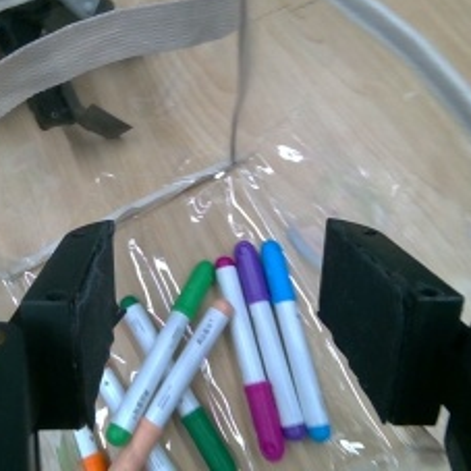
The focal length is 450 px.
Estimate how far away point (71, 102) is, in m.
0.336
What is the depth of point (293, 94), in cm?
39.3
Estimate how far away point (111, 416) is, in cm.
29.6
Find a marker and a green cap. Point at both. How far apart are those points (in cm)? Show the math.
Marker: pixel (252, 279), depth ≈ 31.5 cm
Green cap: pixel (200, 281), depth ≈ 31.7 cm
Offset across the image ≈ 3.6 cm
Depth offset = 31.7 - 31.5 = 0.2 cm
Distance = √(offset across the image² + depth offset²) = √(3.6² + 0.2²) = 3.6 cm
